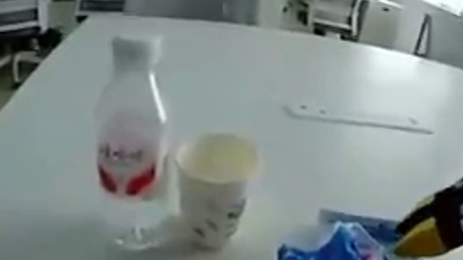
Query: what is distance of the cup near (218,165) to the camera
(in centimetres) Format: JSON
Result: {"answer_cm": 30.6}
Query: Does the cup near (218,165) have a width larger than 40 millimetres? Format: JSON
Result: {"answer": true}
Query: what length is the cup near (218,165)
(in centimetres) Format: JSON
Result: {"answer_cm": 9.6}
